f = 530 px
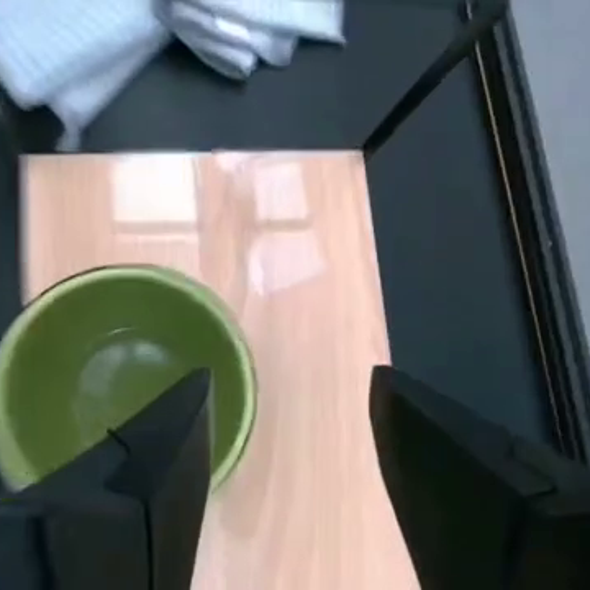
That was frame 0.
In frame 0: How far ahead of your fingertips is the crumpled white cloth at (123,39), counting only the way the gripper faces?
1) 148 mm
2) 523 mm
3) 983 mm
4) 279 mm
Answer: 4
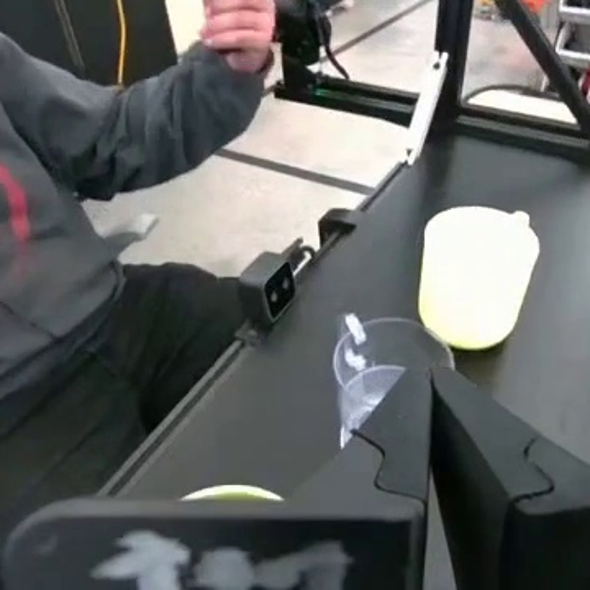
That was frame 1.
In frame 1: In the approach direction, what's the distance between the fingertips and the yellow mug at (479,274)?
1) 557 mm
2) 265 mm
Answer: 2
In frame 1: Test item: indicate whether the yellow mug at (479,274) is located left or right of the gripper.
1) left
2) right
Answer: 2
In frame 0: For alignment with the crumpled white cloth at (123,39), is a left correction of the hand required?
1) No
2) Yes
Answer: 2
